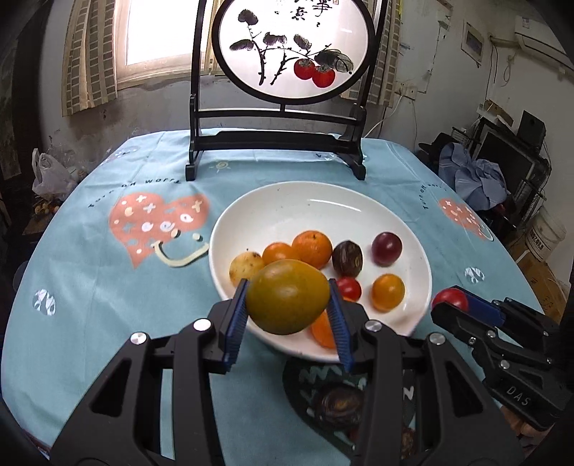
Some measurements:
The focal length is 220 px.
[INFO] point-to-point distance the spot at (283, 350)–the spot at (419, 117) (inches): 56.7
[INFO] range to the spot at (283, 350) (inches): 5.7
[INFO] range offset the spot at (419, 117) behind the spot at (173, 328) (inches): 34.8
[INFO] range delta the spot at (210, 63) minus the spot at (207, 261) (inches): 19.8
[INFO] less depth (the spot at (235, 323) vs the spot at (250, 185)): spot at (235, 323)
